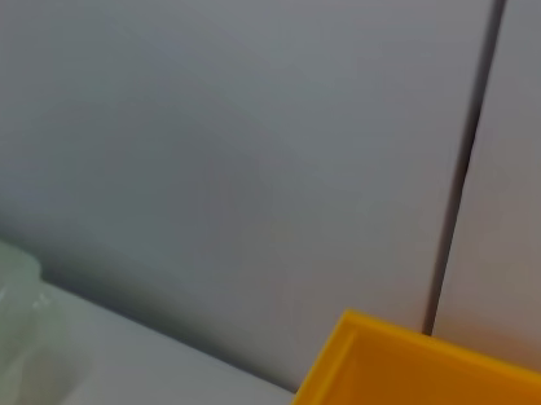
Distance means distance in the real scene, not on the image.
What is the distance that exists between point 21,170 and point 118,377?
7.01 inches

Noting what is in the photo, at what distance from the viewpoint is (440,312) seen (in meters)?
0.450

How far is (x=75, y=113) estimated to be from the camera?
53.2 cm

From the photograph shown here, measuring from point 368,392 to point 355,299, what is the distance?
0.062 m

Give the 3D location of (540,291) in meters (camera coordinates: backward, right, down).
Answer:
(-0.413, 0.142, 0.047)

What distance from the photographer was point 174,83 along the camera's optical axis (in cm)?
47.5

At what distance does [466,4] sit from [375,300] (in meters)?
0.187

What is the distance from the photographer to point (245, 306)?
0.532m

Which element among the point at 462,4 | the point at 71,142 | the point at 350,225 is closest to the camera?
the point at 462,4

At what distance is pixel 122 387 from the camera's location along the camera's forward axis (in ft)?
1.699

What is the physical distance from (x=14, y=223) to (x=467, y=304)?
1.198ft

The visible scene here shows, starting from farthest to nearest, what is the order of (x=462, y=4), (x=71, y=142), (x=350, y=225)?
(x=71, y=142) → (x=350, y=225) → (x=462, y=4)

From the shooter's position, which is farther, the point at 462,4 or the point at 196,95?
the point at 196,95

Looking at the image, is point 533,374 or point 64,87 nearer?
point 533,374

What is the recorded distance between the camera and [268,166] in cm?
46.7

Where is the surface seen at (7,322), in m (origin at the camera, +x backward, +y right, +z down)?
(-0.528, -0.176, 0.081)

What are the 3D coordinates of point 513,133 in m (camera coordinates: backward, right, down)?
(-0.380, 0.117, -0.033)

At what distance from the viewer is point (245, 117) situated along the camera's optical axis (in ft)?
1.505

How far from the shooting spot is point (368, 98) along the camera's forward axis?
41.1cm

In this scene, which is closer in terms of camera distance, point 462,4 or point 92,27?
point 462,4

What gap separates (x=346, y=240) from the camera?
0.462m

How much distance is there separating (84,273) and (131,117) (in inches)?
6.25

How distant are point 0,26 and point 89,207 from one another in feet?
0.447
